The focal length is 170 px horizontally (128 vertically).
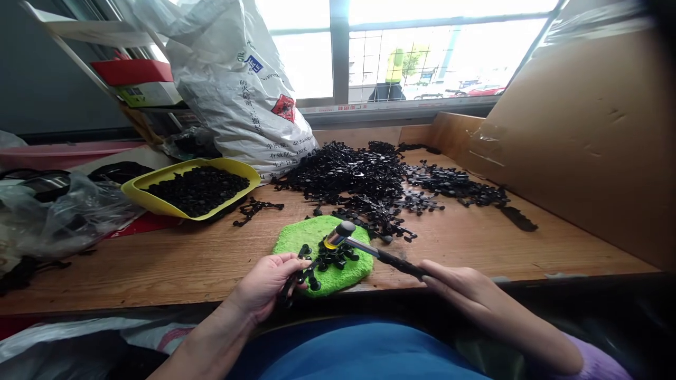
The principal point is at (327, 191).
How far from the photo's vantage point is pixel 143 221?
454 millimetres

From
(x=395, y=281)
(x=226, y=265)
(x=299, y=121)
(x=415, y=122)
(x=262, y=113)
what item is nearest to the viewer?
(x=395, y=281)

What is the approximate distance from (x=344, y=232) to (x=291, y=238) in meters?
0.16

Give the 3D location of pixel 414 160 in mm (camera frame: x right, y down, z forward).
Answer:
(369, -173, 702)

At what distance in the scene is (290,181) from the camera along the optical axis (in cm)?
57.0

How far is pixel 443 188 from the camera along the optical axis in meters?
0.47

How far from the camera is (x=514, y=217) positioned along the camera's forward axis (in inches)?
15.01

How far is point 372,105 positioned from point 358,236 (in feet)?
2.54

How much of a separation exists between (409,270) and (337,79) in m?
0.88

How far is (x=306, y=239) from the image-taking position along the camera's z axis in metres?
0.33

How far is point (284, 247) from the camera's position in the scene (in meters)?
0.32

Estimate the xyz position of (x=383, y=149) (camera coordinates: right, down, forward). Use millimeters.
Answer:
(240, -239, 710)

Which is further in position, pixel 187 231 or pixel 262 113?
pixel 262 113

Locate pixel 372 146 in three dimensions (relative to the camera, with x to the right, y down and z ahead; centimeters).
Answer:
(20.5, -26.7, 75.0)

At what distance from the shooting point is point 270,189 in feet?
1.83

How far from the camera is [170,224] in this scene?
0.44m

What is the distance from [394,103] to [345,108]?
22.6cm

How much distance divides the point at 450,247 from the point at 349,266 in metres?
0.21

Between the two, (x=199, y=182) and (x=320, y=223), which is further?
(x=199, y=182)

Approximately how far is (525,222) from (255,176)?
0.69 metres

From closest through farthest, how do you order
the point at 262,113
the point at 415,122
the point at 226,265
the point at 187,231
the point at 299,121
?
1. the point at 226,265
2. the point at 187,231
3. the point at 262,113
4. the point at 299,121
5. the point at 415,122

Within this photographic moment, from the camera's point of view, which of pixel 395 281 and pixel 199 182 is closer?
pixel 395 281

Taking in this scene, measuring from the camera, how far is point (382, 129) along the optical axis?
2.767ft
